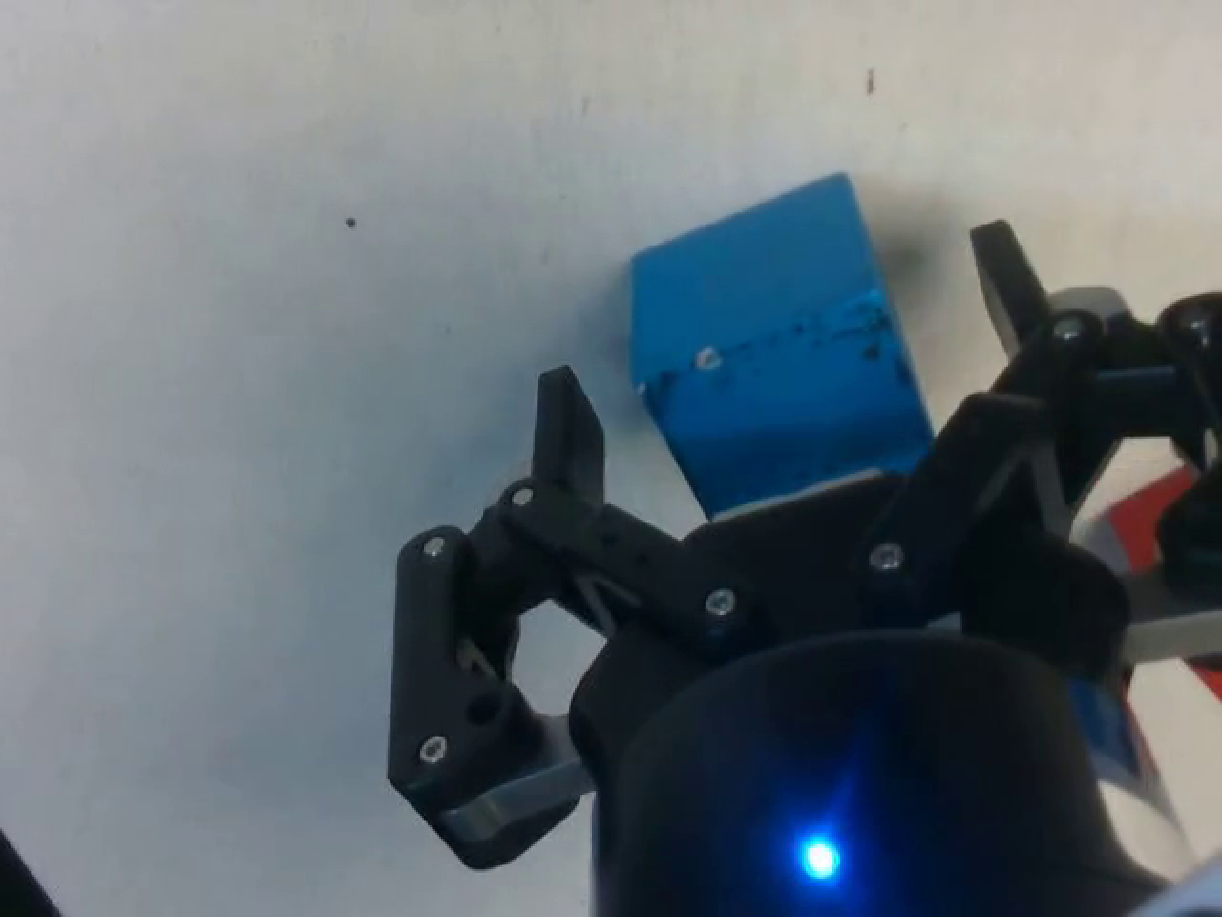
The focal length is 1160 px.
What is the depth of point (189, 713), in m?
0.37
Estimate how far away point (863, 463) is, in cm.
23.8
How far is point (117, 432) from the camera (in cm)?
29.8
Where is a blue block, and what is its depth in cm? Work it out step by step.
Pixel: (774, 377)
Edge pixels: (645, 395), (892, 315)
Size in pixels = sqrt((892 - 645)**2 + (395 - 315)**2) = 260 px
Real size ~ 4.9 cm
Distance = focal length * real size / size in pixels = 1160 * 4.9 / 260 = 21.9 cm
